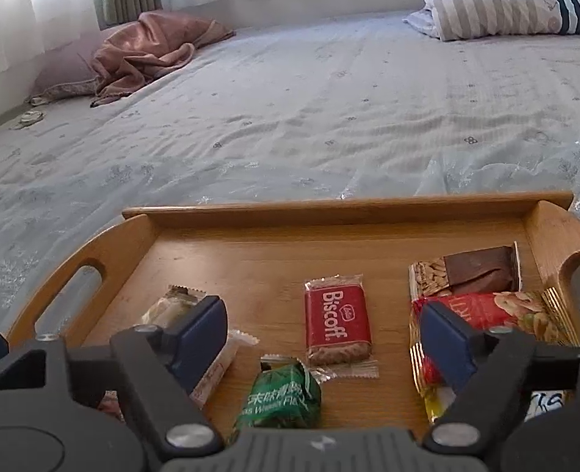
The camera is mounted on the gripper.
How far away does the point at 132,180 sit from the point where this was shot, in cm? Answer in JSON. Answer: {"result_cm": 46.1}
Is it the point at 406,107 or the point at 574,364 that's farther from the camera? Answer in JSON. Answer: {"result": "point at 406,107"}
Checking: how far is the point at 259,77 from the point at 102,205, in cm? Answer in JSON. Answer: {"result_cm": 53.3}
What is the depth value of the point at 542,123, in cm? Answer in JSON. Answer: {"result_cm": 45.7}
